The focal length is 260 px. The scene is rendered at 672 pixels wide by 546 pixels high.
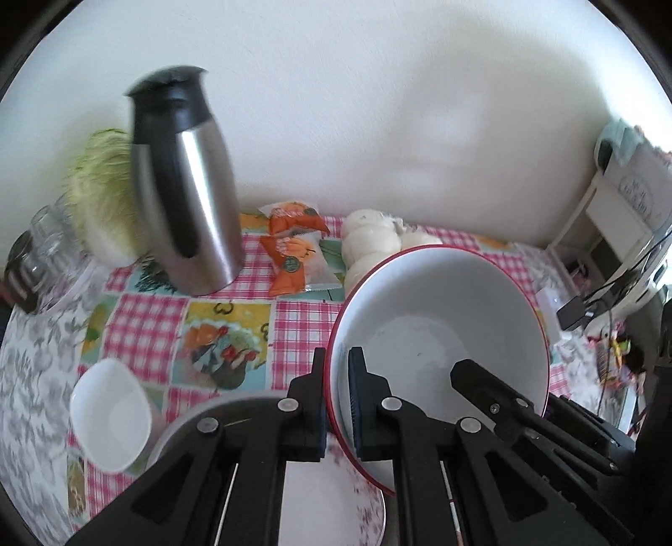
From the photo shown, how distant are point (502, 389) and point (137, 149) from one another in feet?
1.056

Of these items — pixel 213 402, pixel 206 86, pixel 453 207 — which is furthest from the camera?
pixel 453 207

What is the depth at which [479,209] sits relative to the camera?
18.51 inches

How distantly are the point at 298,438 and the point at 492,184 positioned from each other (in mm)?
546

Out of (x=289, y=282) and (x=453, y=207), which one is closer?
(x=289, y=282)

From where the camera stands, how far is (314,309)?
323mm

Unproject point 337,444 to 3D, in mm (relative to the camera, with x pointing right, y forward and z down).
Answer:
(2, 190, 131)

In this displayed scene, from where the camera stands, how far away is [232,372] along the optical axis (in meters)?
0.260

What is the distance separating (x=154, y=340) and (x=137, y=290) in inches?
3.87

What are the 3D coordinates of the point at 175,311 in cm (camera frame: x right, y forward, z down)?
(-21.0, 29.2, 3.0)

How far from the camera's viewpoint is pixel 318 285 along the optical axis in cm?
32.6

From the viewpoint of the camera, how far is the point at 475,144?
0.355 m

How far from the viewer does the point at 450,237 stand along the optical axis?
452mm

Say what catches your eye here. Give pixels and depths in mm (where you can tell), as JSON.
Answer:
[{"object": "cabbage", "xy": [101, 198]}, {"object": "steel thermos jug", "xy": [189, 202]}, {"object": "small white dish", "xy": [111, 414]}, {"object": "pale plate", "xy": [336, 504], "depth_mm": 174}]

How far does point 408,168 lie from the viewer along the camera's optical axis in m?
0.401

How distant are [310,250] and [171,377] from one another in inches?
9.20

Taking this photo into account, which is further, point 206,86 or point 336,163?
point 336,163

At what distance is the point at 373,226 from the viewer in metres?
0.325
